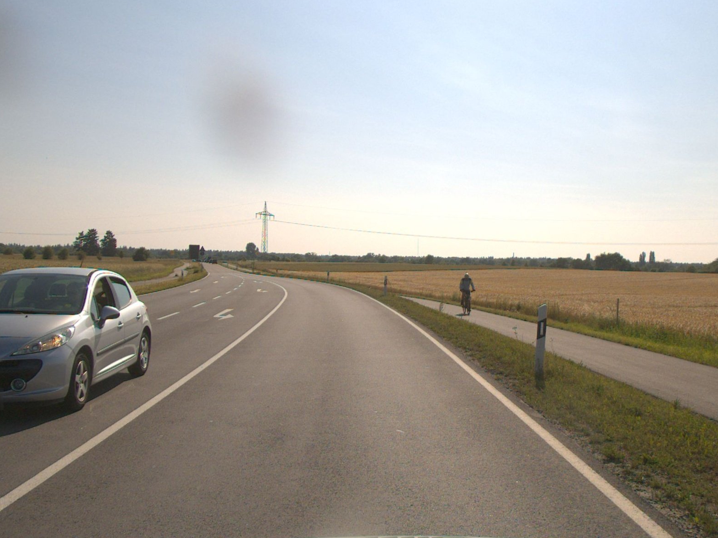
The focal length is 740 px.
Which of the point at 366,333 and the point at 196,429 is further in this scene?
the point at 366,333

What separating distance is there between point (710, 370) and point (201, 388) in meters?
10.0

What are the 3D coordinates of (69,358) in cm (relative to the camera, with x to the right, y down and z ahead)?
(-298, 88, 768)

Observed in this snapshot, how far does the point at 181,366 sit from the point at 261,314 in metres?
11.5

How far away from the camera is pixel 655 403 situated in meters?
8.87

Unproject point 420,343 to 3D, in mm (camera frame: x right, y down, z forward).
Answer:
(1239, 1428, 14874)

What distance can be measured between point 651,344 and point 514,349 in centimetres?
713

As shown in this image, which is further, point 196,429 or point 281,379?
point 281,379

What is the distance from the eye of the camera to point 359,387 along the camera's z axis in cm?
944

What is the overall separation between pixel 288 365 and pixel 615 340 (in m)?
12.7

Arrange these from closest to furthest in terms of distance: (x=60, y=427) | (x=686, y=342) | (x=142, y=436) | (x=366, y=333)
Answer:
1. (x=142, y=436)
2. (x=60, y=427)
3. (x=366, y=333)
4. (x=686, y=342)

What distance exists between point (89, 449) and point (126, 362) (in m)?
3.35

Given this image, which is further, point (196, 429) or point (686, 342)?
point (686, 342)

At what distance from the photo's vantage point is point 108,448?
20.8ft

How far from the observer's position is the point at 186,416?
765cm

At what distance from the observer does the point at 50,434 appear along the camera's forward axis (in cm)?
683

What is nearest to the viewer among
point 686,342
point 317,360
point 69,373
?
point 69,373

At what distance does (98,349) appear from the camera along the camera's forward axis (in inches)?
333

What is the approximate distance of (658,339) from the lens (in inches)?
822

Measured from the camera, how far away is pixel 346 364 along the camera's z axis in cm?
1158

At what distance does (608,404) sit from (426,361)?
13.4 feet

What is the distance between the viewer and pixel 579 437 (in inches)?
266

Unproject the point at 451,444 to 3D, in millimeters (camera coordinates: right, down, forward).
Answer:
(814, 1470, 6470)
